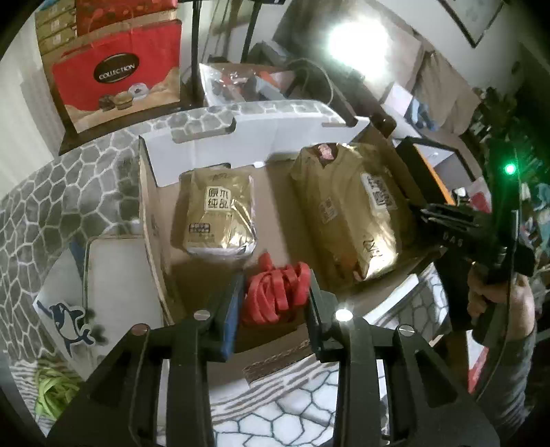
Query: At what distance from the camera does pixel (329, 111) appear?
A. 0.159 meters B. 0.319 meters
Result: B
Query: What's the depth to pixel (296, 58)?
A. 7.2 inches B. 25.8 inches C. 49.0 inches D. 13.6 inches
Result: B
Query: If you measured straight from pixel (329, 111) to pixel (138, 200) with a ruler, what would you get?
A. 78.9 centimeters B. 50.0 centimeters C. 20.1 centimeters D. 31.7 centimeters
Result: D
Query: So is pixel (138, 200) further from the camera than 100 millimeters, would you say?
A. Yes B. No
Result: A
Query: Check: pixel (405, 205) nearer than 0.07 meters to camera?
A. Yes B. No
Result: B
